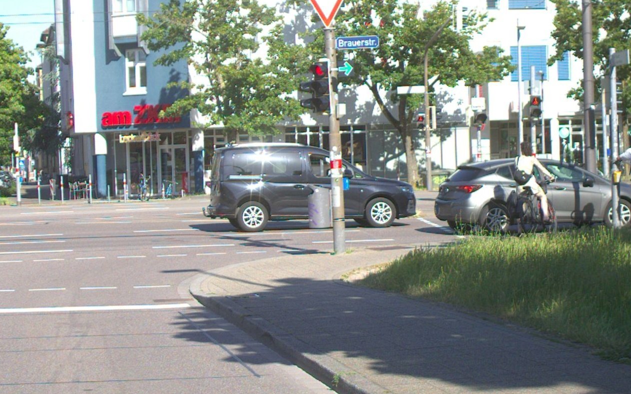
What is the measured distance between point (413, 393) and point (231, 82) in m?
56.5

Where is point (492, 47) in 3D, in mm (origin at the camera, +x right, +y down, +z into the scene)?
(8141, -6852, 79061)

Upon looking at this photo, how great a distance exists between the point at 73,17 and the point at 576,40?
23.8m

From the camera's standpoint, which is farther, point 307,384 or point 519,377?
point 307,384

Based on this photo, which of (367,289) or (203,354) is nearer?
(203,354)

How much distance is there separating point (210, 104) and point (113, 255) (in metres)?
40.3

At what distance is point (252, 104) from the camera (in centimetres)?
6614

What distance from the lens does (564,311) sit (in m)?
14.5

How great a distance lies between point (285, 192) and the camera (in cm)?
3614

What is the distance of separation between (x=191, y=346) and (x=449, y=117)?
64332mm

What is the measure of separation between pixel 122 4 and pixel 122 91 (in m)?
3.86

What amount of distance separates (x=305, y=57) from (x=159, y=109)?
1231 cm

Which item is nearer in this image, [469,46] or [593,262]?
[593,262]

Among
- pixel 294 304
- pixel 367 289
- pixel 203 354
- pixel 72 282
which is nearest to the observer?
pixel 203 354

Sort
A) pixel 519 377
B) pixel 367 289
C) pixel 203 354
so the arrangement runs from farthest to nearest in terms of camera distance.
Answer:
pixel 367 289 → pixel 203 354 → pixel 519 377

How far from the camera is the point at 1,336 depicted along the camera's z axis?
16.5 metres

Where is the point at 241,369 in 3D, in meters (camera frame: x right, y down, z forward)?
(-0.58, 1.34, 13.38)

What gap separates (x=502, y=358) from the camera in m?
12.4

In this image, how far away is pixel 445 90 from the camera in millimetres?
70680

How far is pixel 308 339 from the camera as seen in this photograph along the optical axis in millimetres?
14357

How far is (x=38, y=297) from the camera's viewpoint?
70.5 ft

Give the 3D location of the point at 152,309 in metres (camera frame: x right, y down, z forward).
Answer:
(-1.88, 1.29, 19.65)

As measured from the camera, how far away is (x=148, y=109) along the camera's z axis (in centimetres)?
7640
